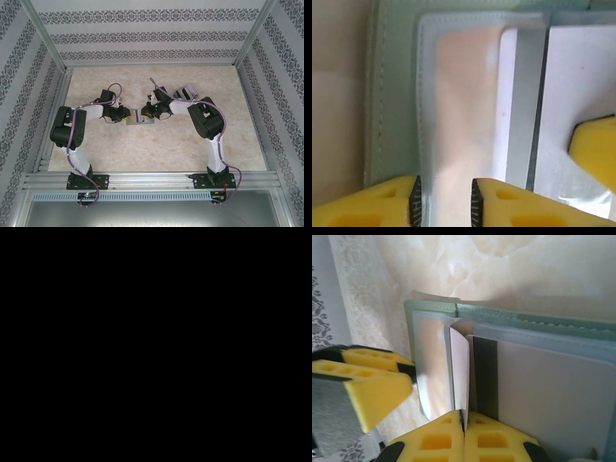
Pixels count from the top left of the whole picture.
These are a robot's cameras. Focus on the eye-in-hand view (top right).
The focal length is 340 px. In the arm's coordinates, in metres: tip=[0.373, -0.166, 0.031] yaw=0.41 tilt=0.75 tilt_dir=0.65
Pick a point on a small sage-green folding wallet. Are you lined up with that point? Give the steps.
Small sage-green folding wallet: at (392, 95)
Going straight down, the gripper lands at: (427, 178)
Gap right in the picture: about -0.011 m
Gap up in the picture: about 0.030 m
Picture right, in the arm's axes = (cos(yaw), sin(yaw)) = (cos(0.41), sin(0.41)) = (0.917, 0.399)
Picture up, in the arm's axes = (-sin(yaw), cos(yaw)) = (-0.399, 0.917)
Move = gap right * picture right + gap up * picture up = -0.011 * (0.917, 0.399) + 0.030 * (-0.399, 0.917) = (-0.022, 0.023) m
New position = tip + move = (0.373, -0.166) + (-0.022, 0.023) = (0.351, -0.143) m
Length of the move = sqrt((-0.022)^2 + 0.023^2) = 0.032 m
Lined up (within 0.02 m)? 0.032 >= 0.02, so no
